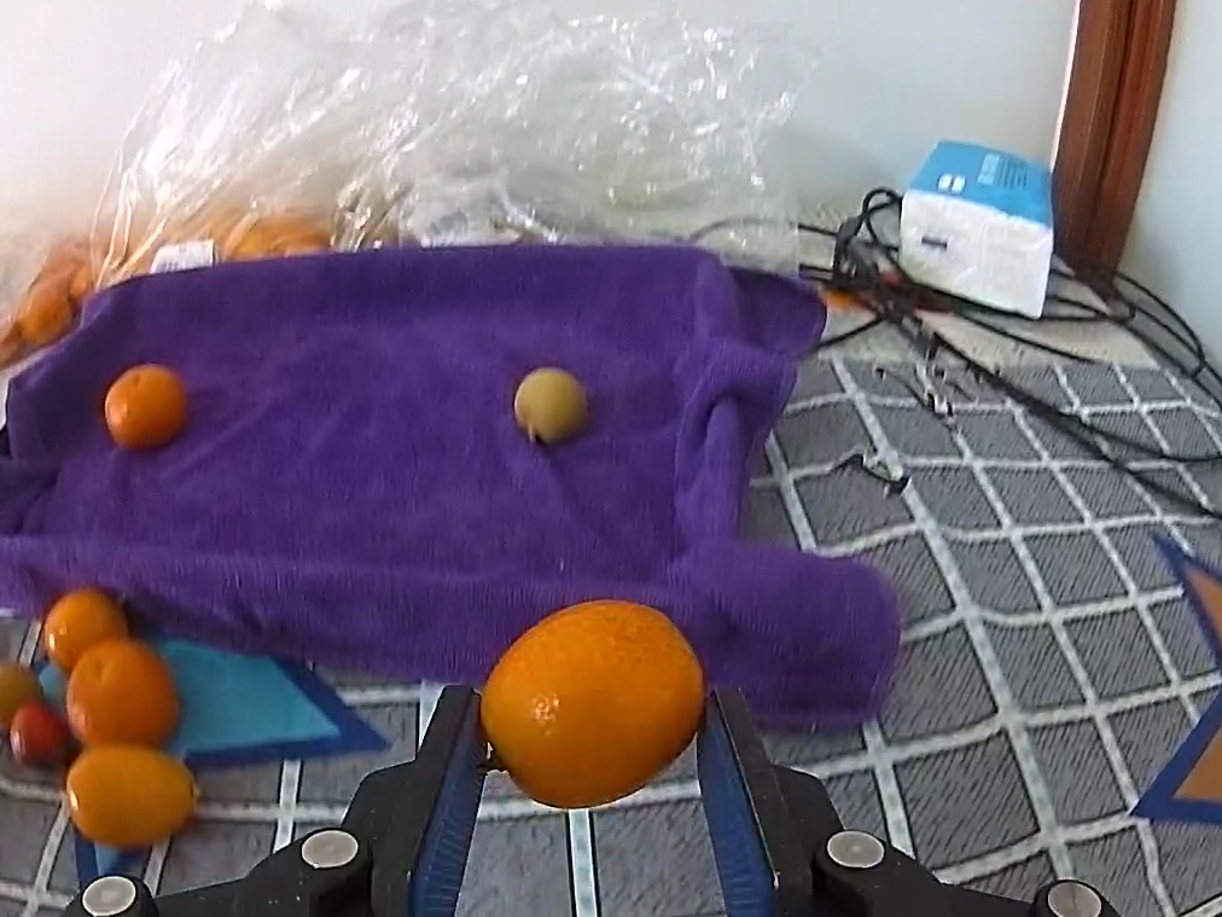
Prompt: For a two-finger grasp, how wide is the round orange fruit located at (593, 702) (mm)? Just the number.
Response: 34

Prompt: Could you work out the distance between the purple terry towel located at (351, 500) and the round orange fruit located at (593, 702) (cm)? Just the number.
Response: 19.1

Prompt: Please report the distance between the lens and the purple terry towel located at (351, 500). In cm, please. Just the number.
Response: 27.0

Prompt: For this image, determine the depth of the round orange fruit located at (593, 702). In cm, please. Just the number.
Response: 10.4

